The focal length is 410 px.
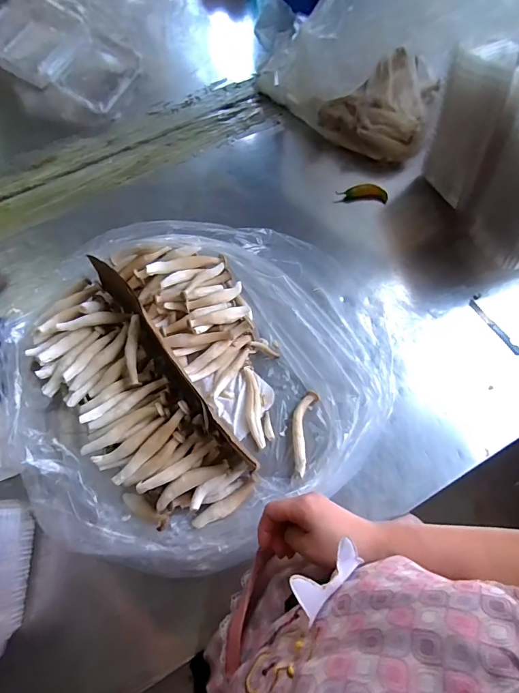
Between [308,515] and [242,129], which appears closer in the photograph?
[308,515]

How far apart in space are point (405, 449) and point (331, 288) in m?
0.28

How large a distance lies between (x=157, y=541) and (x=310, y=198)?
29.57 inches

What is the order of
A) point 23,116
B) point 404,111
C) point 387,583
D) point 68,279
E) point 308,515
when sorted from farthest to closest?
point 23,116, point 404,111, point 68,279, point 308,515, point 387,583

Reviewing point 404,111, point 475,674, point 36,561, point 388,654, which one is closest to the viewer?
point 475,674

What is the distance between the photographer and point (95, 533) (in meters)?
0.51

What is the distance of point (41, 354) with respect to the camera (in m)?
0.56

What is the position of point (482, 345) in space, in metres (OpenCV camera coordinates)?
(0.361, -0.002, 0.658)

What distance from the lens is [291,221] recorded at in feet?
3.26

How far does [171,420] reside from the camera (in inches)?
20.47

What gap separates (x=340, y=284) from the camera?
0.69 m

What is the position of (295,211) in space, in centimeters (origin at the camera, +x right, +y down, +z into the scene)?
(8.5, -32.2, 97.0)

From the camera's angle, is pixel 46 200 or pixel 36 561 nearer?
pixel 36 561

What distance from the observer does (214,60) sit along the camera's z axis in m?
1.01

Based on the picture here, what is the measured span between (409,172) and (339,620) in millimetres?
768

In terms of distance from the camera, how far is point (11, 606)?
18.81 inches

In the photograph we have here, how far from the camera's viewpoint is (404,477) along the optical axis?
23.03 inches

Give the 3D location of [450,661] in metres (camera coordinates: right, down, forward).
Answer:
(0.099, 0.163, 0.210)

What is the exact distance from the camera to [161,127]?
78.4 centimetres

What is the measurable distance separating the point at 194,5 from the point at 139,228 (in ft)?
2.08

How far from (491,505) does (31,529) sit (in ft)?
4.37

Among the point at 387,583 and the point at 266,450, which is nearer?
the point at 387,583

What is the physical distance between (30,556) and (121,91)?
32.43 inches
